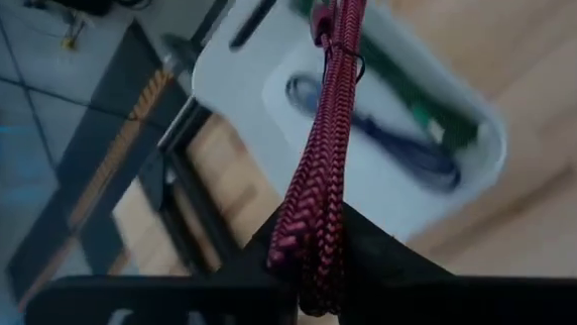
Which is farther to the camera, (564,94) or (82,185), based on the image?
(82,185)

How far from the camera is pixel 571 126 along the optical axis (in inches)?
7.65

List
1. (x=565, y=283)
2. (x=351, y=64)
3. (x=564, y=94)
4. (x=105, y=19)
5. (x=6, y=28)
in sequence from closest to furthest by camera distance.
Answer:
(x=565, y=283) → (x=351, y=64) → (x=564, y=94) → (x=105, y=19) → (x=6, y=28)

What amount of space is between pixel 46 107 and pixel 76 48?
2.089 feet

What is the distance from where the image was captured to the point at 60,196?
2.452m

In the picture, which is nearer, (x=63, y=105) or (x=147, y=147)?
(x=147, y=147)

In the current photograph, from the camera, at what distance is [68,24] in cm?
233.8

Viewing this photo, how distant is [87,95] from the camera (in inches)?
86.53

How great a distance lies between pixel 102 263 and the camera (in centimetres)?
210.9

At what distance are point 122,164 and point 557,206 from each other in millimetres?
2105

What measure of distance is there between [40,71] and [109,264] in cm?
174.3

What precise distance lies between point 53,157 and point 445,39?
2.987 m

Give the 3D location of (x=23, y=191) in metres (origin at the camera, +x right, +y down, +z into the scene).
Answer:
(-2.353, 0.256, 2.860)

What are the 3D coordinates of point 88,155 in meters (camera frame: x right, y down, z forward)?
(-1.361, -0.044, 2.198)

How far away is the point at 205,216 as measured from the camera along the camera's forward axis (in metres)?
0.342

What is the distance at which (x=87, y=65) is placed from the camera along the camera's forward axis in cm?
219.3

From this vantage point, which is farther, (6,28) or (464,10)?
(6,28)

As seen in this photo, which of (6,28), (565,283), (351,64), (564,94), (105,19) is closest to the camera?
(565,283)

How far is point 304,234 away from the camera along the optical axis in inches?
2.96

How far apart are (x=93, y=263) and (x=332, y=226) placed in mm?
2570

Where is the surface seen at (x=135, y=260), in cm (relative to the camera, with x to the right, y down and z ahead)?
(-20.7, 13.4, 44.0)

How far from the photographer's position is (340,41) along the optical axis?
0.101 m

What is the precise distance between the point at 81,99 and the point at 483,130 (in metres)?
2.612
